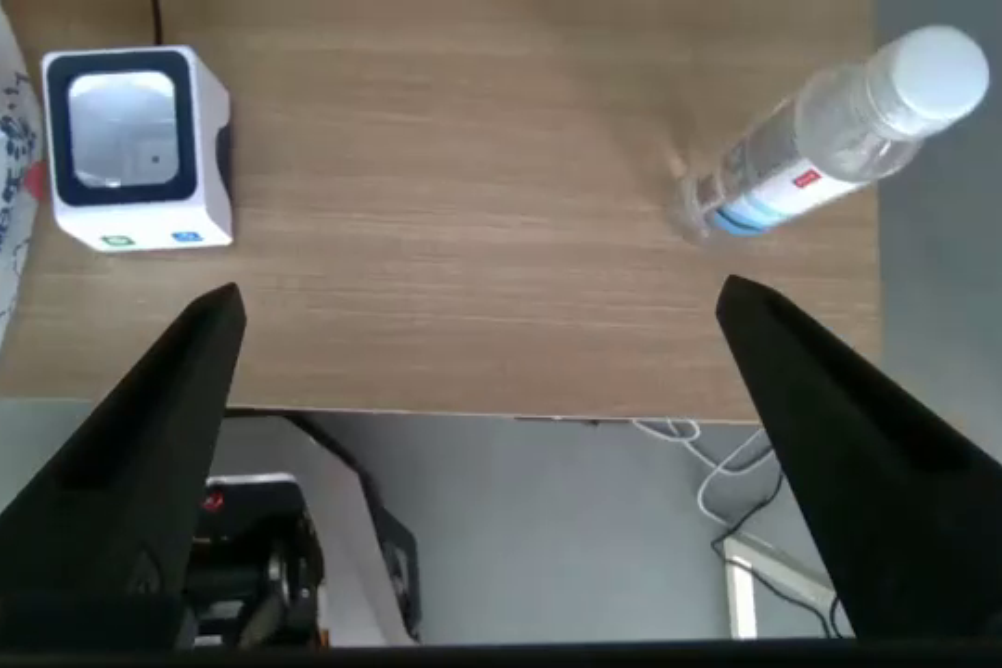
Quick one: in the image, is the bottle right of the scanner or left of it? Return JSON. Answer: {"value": "right"}
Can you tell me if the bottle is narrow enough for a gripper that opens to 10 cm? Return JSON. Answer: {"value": true}
